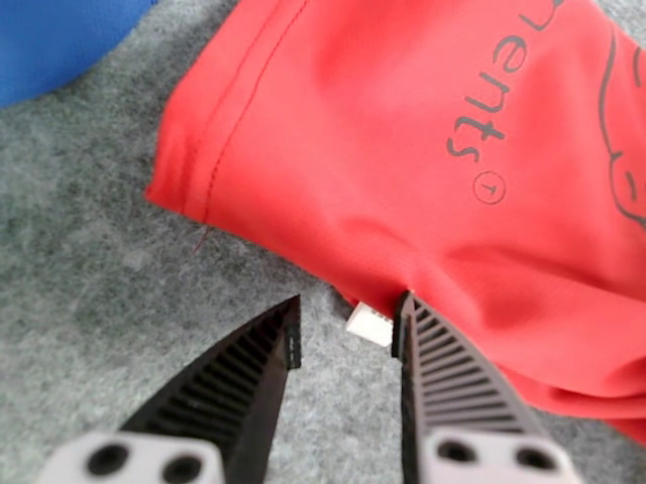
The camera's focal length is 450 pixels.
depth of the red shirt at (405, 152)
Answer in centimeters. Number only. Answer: 14.8
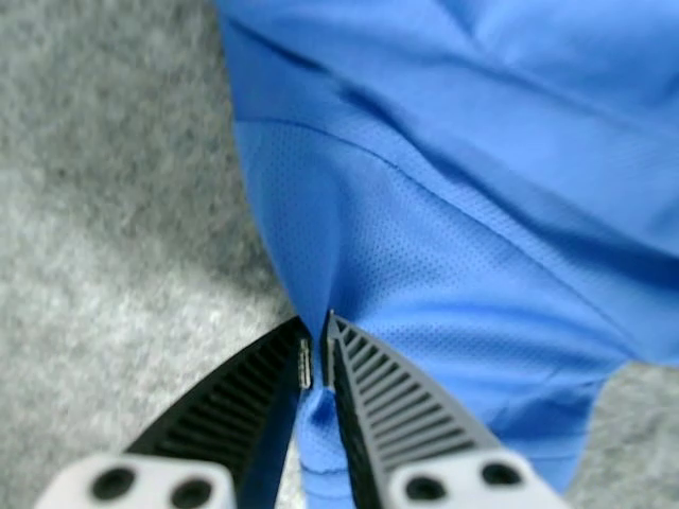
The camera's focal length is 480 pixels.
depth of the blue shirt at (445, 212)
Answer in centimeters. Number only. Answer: 12.4
